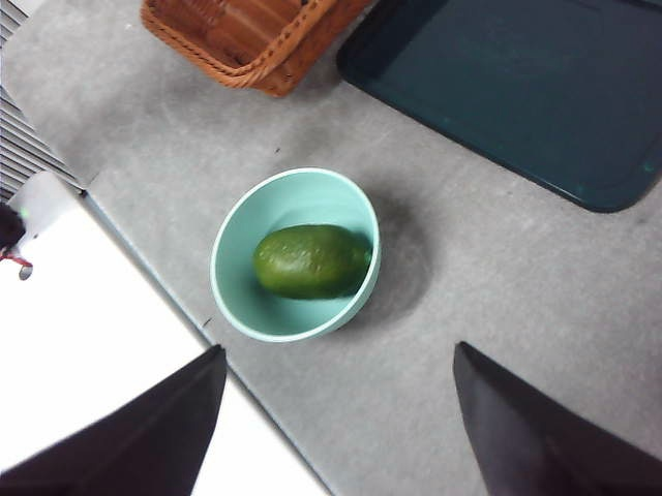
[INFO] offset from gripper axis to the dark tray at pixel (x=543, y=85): right: 14.6 cm; up: 5.9 cm
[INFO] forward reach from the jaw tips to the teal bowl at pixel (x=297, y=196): 23.1 cm
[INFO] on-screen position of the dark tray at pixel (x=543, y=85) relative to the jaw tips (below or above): above
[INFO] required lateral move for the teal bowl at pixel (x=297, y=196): left
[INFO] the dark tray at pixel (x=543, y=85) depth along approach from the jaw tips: 25.1 cm
